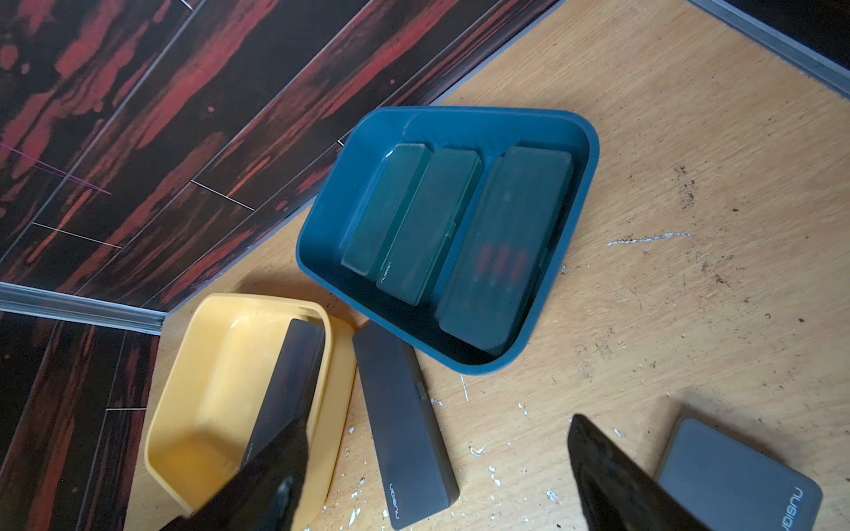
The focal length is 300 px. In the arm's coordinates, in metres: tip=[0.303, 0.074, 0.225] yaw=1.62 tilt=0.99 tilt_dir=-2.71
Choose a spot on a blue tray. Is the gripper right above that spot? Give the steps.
Blue tray: pixel (488, 131)
Going straight down, the gripper lands at: (556, 419)
Offset right in the image ≈ -0.021 m
Offset up in the image ≈ 0.282 m
Image right, in the arm's axes = (cos(yaw), sin(yaw)) = (cos(1.62), sin(1.62)) = (-0.049, 0.999)
Image up, in the arm's axes = (-sin(yaw), cos(yaw)) = (-0.999, -0.049)
Move = offset right × image right + offset up × image up = -0.021 × (-0.049, 0.999) + 0.282 × (-0.999, -0.049) = (-0.281, -0.035) m
Target = tip + move = (0.303, 0.074) + (-0.281, -0.035) = (0.022, 0.039) m
Distance to move = √((-0.281)² + (-0.035)²) = 0.283 m
Lined up (within 0.02 m)? 0.283 ≥ 0.02, so no
